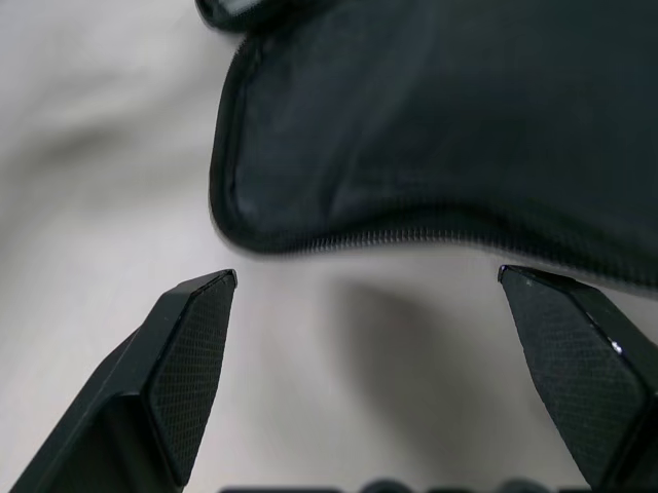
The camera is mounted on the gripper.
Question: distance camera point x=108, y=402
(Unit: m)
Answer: 0.056

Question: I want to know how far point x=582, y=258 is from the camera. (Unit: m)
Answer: 0.097

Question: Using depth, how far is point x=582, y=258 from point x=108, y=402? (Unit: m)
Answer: 0.103

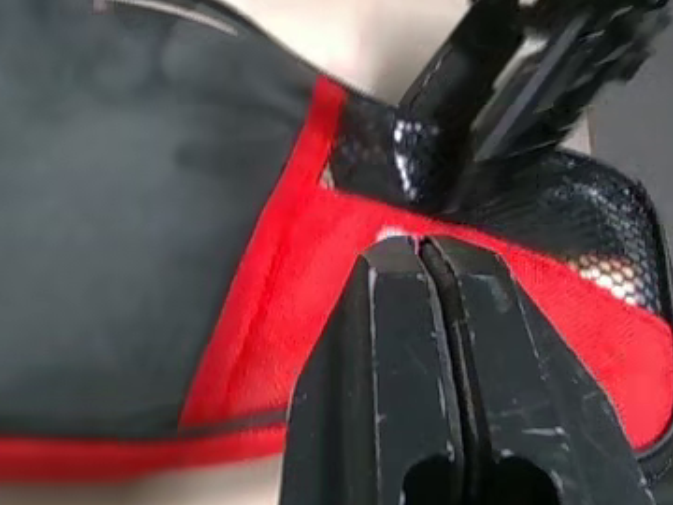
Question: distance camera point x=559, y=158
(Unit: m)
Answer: 0.238

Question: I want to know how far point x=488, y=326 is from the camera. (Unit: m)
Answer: 0.073

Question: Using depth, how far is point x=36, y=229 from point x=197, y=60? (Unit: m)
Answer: 0.073

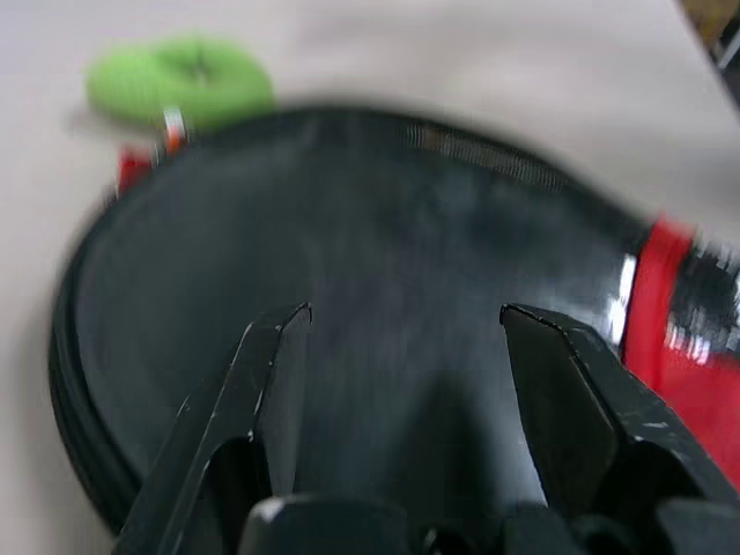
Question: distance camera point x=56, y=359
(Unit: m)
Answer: 0.105

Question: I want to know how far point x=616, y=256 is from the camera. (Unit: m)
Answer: 0.165

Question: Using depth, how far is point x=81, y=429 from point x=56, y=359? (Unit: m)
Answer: 0.023

